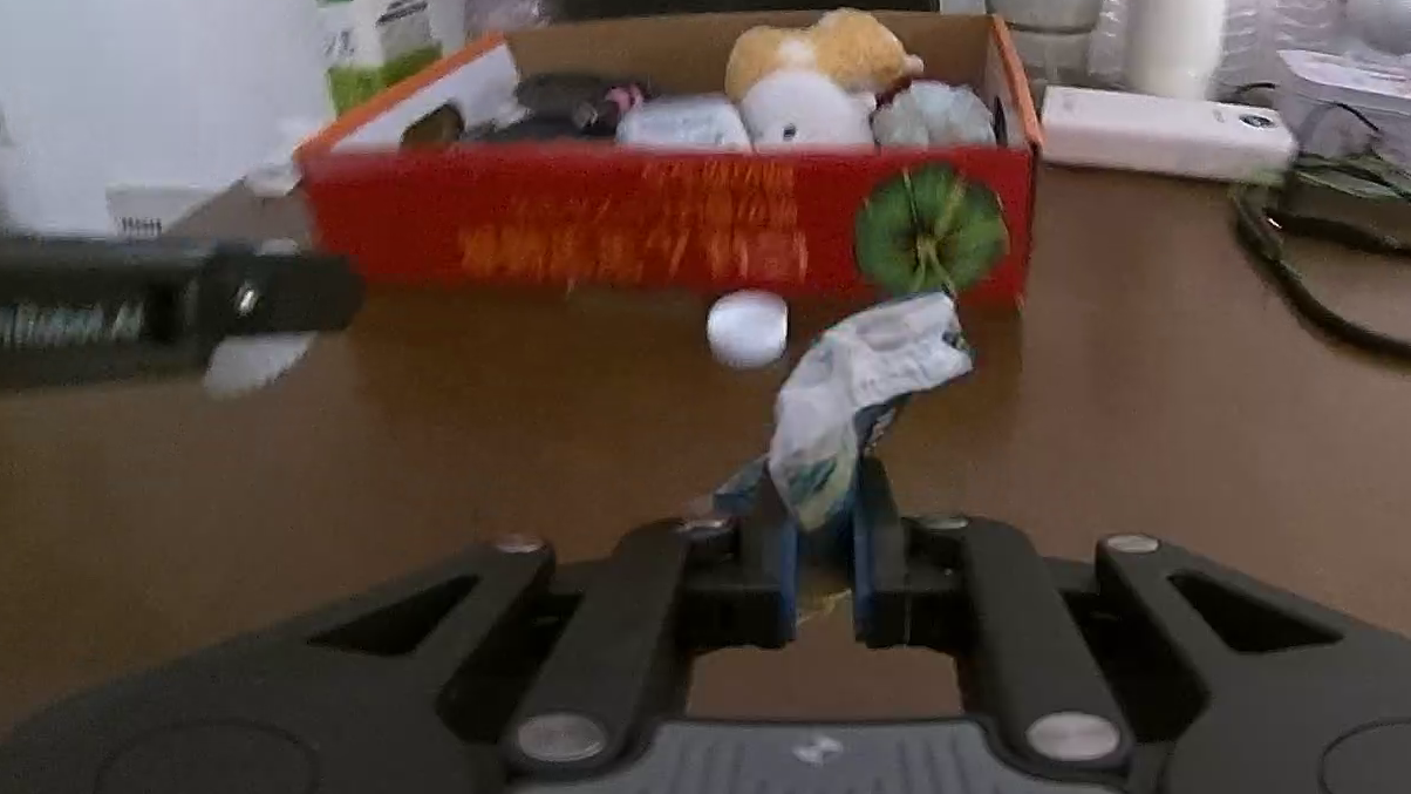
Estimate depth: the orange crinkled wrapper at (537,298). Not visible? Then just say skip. skip
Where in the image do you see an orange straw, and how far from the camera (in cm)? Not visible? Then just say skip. skip
Locate the crumpled blue-and-white wrapper and estimate the distance from the camera (cm). Not visible? Then just say skip. (863,380), 11.3 cm
At which pixel can you see the brown table, and how far away, in cm? Not visible? Then just say skip. (1171,462), 26.1 cm
Locate the red box with one point. Not visible? Then just say skip. (679,228)
